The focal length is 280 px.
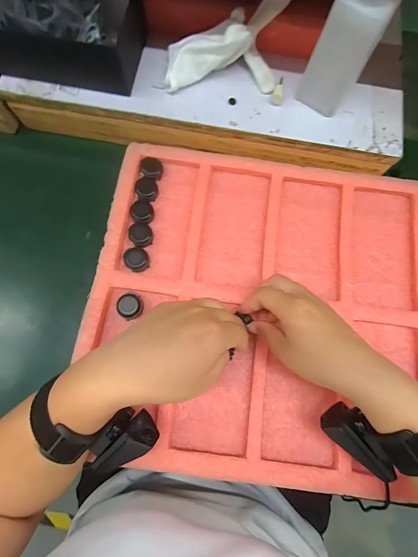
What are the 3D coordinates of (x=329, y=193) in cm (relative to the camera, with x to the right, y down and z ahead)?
(16.1, -11.3, 37.2)

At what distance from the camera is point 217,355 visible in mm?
221

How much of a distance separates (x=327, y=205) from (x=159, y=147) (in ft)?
0.779

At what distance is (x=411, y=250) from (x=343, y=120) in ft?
0.610

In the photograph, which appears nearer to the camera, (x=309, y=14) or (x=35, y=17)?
(x=35, y=17)

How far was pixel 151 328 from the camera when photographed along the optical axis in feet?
0.749

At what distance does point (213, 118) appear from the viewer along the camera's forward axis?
33.6cm

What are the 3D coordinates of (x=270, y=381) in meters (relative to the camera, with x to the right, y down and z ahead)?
(0.071, 0.118, 0.317)

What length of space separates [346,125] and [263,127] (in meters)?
0.102

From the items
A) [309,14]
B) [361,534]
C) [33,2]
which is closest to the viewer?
[33,2]

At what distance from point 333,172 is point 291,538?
44.8cm

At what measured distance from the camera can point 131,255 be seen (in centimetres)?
33.2

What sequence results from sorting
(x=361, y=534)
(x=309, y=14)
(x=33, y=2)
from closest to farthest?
(x=33, y=2) → (x=309, y=14) → (x=361, y=534)

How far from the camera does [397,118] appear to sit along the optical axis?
1.140 feet

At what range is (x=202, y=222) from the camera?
35.6 cm

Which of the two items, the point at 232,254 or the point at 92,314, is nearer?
the point at 92,314

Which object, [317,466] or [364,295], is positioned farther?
[364,295]

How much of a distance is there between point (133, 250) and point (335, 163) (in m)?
0.283

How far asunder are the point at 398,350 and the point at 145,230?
0.339 meters

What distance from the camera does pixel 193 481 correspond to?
1.135ft

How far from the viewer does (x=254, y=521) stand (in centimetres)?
30.2

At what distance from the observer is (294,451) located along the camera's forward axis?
301 millimetres

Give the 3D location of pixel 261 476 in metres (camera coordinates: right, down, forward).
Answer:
(0.053, 0.201, 0.282)
